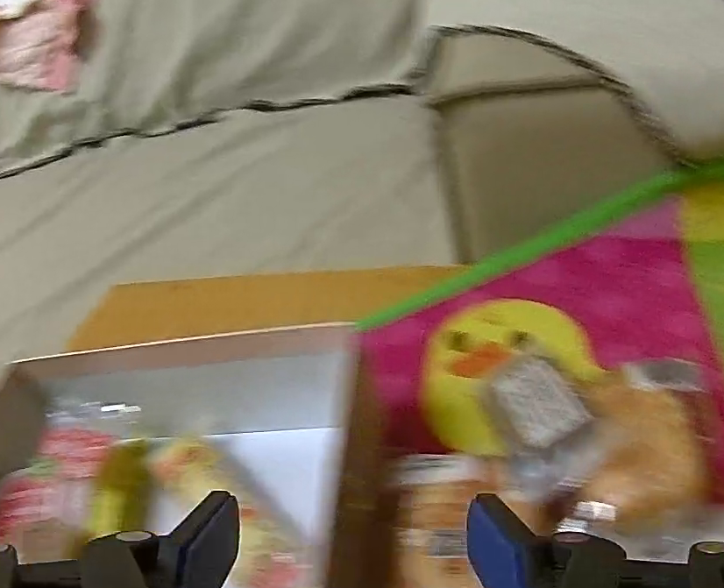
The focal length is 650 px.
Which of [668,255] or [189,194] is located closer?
[668,255]

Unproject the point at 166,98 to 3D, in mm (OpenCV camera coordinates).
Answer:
(-326, -333, 1033)

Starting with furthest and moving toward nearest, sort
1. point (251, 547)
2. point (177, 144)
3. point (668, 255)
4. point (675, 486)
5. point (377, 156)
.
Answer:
1. point (177, 144)
2. point (377, 156)
3. point (668, 255)
4. point (251, 547)
5. point (675, 486)

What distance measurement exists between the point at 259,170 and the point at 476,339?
0.499m

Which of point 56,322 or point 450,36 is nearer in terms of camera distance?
point 450,36

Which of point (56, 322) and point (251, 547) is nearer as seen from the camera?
point (251, 547)

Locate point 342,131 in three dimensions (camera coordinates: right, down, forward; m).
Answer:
(-0.025, -0.212, 0.836)

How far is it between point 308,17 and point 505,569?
964 millimetres

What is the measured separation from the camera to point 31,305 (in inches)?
26.52

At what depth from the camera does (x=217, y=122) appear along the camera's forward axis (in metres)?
0.959

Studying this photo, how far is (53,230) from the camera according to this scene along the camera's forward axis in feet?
2.613

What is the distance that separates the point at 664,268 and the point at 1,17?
1137 millimetres

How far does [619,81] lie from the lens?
1.108ft

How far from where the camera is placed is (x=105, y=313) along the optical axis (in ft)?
1.611

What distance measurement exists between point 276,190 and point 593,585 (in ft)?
2.251

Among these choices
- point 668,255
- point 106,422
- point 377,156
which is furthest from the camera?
point 377,156

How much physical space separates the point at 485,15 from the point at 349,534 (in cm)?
36.1

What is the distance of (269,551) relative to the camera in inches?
9.96

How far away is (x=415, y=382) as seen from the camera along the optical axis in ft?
1.125

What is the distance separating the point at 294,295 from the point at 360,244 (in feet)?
0.582

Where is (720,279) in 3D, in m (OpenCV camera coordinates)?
(0.218, -0.013, 0.356)

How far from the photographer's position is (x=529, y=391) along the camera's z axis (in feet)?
0.907

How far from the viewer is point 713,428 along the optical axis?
27.2 centimetres
